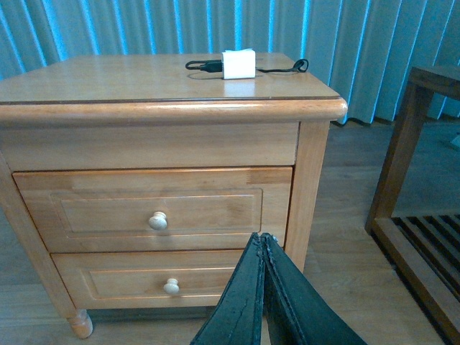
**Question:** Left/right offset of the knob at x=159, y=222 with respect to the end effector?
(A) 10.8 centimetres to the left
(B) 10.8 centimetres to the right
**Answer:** A

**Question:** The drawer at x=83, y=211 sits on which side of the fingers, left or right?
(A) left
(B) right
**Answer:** A

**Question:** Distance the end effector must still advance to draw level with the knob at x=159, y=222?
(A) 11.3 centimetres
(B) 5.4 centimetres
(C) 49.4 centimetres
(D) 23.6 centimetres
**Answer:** D

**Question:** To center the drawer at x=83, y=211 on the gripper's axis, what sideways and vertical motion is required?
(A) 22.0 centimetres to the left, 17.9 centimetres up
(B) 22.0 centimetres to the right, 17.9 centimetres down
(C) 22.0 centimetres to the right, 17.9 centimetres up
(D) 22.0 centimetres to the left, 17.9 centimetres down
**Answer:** D

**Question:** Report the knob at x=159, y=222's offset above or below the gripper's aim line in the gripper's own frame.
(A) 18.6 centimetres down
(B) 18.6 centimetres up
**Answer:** A

